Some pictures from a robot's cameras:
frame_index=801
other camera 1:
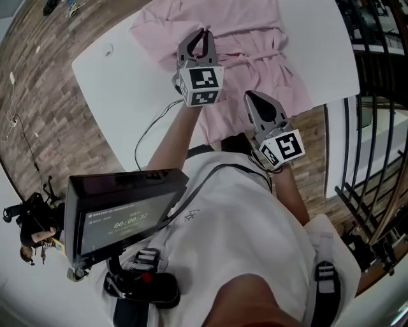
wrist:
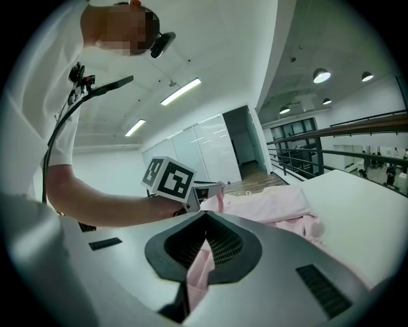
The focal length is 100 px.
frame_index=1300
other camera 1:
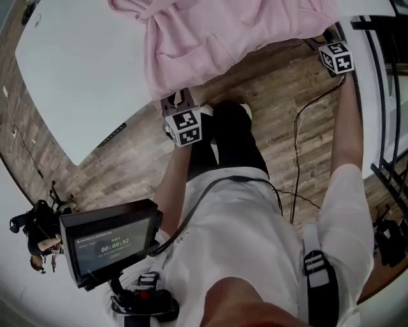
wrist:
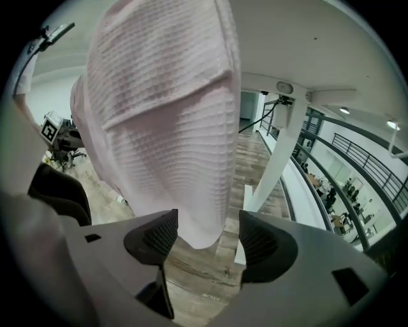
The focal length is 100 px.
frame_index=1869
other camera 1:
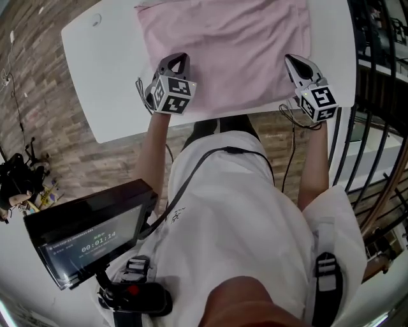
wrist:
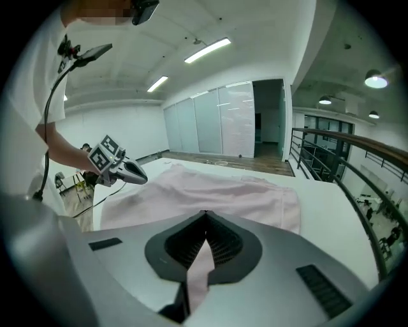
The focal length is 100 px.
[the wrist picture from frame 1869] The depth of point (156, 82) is 2.38 m.
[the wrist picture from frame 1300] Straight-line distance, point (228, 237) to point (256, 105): 3.36 m.
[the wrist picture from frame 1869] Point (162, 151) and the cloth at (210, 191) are 5.30 m apart.
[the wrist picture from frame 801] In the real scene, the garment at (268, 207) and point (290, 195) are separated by 0.12 m, point to point.
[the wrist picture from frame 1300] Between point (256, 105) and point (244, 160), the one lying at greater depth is point (256, 105).
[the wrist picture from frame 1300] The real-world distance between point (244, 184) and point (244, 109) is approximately 5.58 m.
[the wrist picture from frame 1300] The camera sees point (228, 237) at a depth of 0.52 m.
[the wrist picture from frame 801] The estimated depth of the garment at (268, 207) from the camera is 0.33 m.
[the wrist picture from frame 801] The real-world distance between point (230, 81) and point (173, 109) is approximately 2.33 m.
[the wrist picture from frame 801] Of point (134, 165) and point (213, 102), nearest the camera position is point (213, 102).
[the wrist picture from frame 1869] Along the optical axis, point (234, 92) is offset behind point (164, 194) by 2.12 m.
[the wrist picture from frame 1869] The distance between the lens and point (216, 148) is 3.51 m.
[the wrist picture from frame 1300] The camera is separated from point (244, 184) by 0.91 m.
